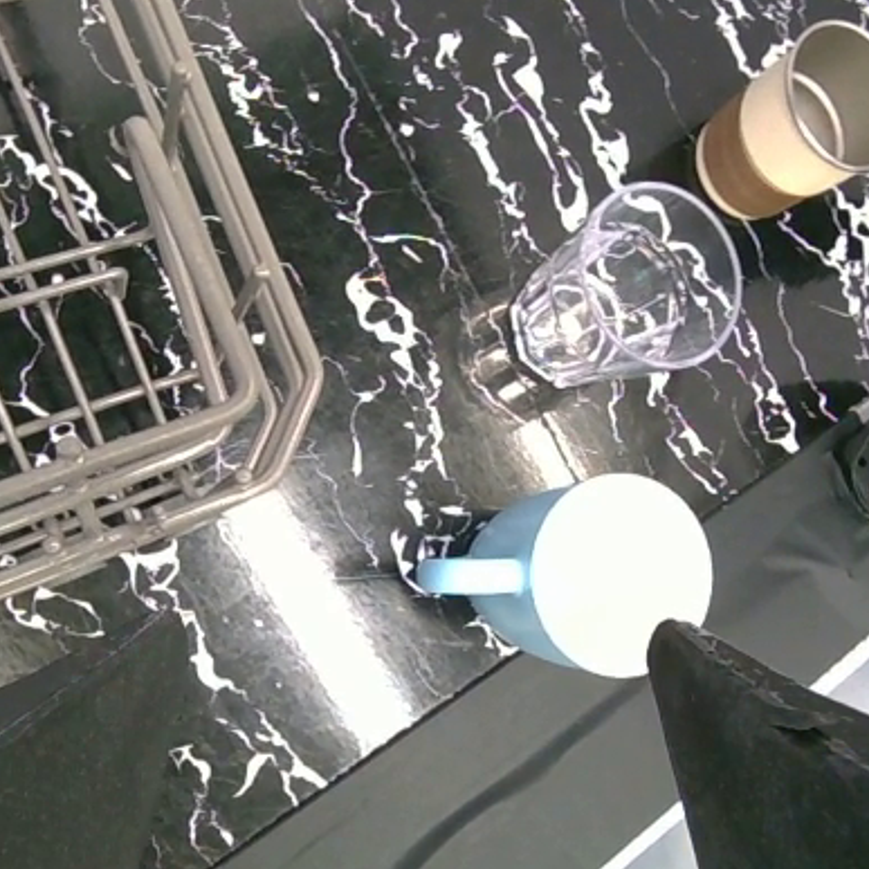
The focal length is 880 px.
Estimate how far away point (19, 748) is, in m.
0.089
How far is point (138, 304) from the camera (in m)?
0.394
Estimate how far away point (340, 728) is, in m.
0.414
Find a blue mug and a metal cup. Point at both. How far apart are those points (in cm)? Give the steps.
Blue mug: pixel (589, 564), depth ≈ 34.7 cm
Metal cup: pixel (757, 165), depth ≈ 46.3 cm
Offset in the image plane ≈ 23.6 cm
Depth offset = 46.3 − 34.7 = 11.6 cm
Distance = √(offset in the image plane² + depth offset²) = √(23.6² + 11.6²) = 26.3 cm
